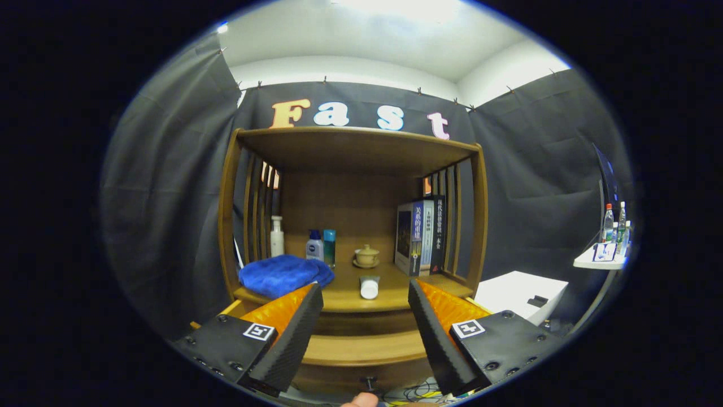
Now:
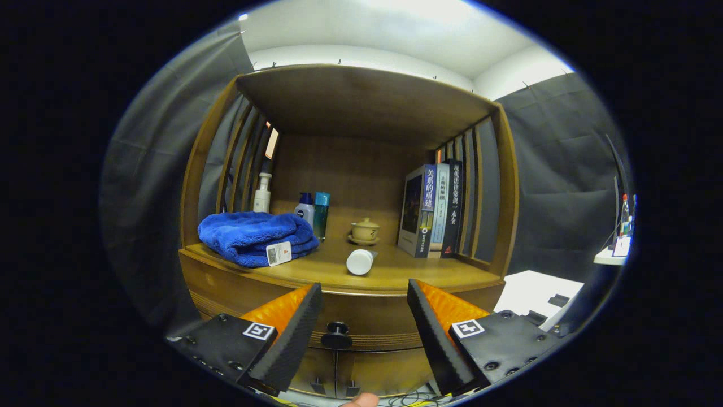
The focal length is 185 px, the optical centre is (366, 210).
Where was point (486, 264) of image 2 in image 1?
[463, 280]
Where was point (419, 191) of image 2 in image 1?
[409, 224]
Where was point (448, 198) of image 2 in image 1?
[433, 229]
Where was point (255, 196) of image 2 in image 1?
[271, 237]
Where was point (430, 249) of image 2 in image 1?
[421, 269]
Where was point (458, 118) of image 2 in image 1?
[442, 159]
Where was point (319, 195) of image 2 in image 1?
[327, 232]
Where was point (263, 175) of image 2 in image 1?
[275, 218]
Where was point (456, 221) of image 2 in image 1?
[440, 246]
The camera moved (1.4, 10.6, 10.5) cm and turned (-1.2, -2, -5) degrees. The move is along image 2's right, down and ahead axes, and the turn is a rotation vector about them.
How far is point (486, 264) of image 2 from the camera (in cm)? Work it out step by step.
Same point in image 1: (463, 280)
Lens distortion: too large to triangulate
Depth by eye ≈ 29.2 cm
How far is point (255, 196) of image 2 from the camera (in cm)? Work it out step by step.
Same point in image 1: (271, 237)
Lens distortion: too large to triangulate
Depth by eye ≈ 45.9 cm
